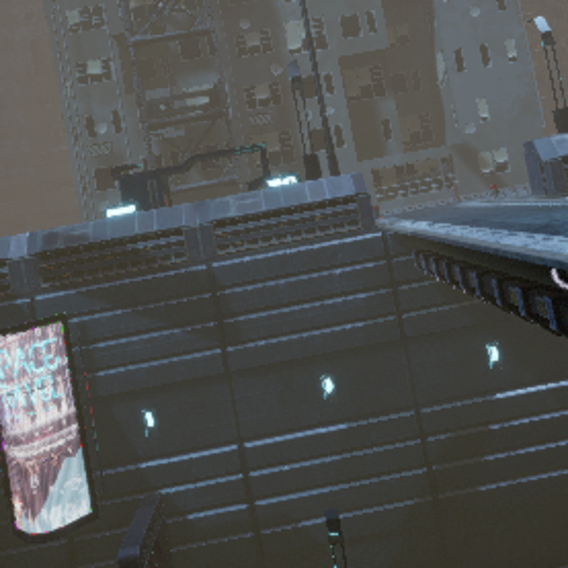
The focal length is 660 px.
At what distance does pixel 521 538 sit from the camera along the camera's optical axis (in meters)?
23.6

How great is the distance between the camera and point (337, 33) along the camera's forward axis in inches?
1376

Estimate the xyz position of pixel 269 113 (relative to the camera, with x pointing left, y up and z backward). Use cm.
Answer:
(79, 955, -3529)

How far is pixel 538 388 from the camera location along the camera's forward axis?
2285 cm

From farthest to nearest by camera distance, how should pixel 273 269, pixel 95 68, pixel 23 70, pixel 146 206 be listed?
pixel 23 70
pixel 95 68
pixel 146 206
pixel 273 269

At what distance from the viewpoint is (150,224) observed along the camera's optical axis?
2258cm

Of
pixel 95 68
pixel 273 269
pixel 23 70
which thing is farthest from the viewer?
pixel 23 70

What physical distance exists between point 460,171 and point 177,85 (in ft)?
53.4

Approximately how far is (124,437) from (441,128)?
26502mm

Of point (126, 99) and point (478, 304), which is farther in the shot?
point (126, 99)

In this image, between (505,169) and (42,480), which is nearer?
(42,480)

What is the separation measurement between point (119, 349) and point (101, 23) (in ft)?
69.9

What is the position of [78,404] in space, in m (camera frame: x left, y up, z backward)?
(6.61, -3.68, -22.28)

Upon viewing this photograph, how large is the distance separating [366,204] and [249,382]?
716 cm

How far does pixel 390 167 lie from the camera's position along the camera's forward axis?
3685 cm

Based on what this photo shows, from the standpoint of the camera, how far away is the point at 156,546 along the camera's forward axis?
72.0ft

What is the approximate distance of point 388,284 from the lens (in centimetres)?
2236

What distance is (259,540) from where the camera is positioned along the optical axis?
23.4 m

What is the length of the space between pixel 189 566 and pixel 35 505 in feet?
17.7

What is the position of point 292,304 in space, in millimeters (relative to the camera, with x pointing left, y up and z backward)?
(-285, -519, -22588)

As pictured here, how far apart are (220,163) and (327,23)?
9.98 meters

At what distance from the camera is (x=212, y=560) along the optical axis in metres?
23.4
